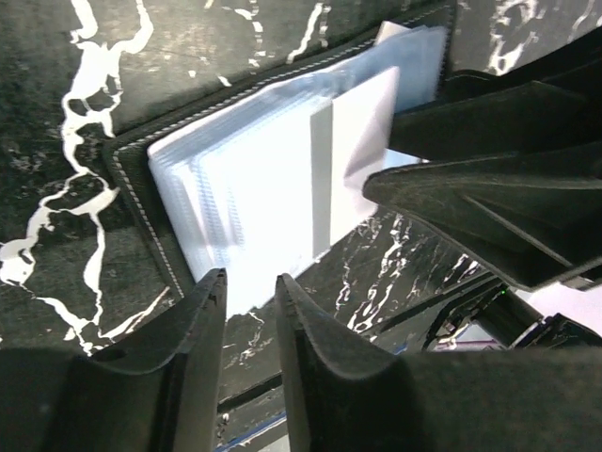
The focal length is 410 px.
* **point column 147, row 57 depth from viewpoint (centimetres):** 11.7
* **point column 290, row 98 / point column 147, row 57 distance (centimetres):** 5.1
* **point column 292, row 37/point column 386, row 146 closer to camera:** point column 292, row 37
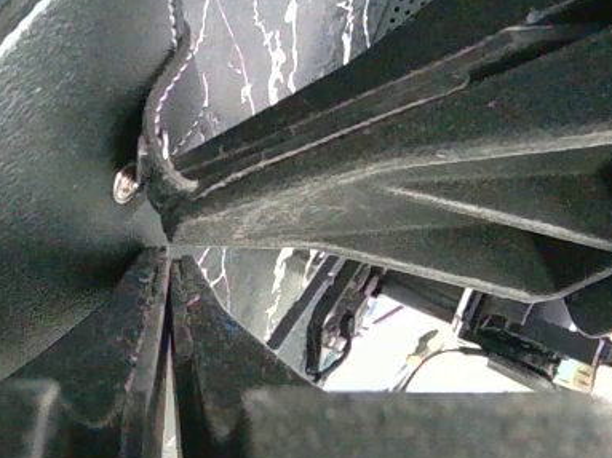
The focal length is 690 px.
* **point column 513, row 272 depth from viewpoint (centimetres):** 14.6
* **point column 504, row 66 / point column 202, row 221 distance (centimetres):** 5.3
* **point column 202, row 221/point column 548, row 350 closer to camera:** point column 202, row 221
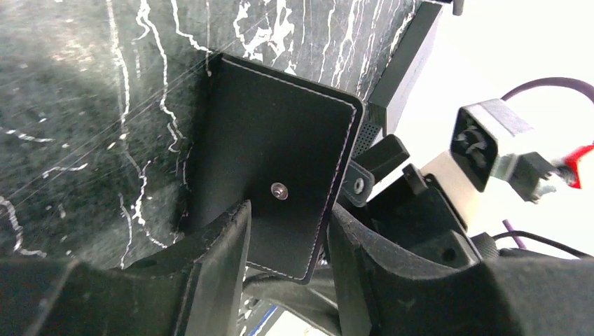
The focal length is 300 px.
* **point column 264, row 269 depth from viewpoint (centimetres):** 15.9
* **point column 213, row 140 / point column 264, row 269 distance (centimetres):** 7.2
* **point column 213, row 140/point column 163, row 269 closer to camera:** point column 163, row 269
